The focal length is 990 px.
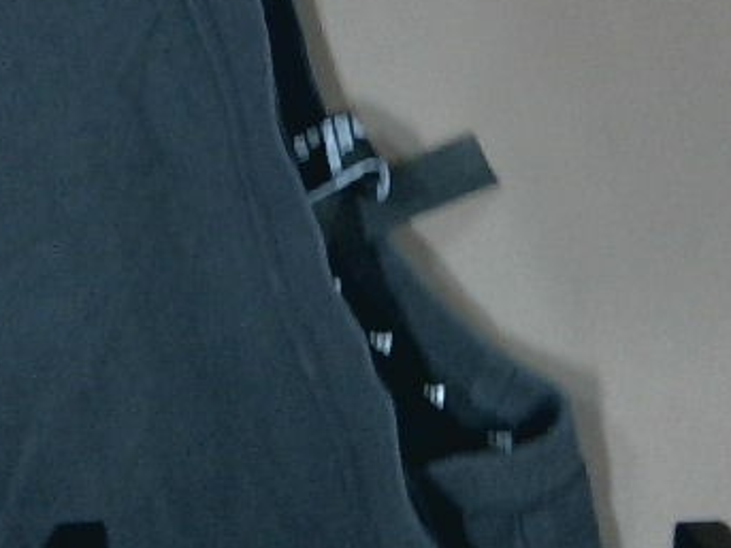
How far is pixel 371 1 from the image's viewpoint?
0.271 metres

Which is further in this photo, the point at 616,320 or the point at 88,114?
the point at 88,114

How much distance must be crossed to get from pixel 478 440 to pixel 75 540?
133 mm

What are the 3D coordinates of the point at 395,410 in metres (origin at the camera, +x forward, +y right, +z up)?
(0.257, 0.007, -0.035)

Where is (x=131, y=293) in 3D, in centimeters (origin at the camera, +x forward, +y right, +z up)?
(27.9, -6.7, -0.5)

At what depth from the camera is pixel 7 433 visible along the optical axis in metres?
0.284

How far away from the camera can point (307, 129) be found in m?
0.269

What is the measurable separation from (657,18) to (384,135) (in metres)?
0.076

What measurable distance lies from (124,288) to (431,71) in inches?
4.17

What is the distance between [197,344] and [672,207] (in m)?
0.130

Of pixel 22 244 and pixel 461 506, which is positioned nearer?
pixel 461 506

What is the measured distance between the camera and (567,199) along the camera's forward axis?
0.252 meters

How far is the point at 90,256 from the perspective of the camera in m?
0.282

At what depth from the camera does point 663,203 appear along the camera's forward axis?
0.806 feet

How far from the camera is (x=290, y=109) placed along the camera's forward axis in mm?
272

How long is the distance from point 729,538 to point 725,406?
109mm

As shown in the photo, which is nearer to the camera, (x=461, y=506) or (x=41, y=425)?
(x=461, y=506)

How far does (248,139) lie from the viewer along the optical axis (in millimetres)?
269

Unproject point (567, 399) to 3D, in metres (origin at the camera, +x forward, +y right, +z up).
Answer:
(0.243, 0.048, -0.030)

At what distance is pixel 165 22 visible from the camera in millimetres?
280

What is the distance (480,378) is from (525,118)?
0.068 m
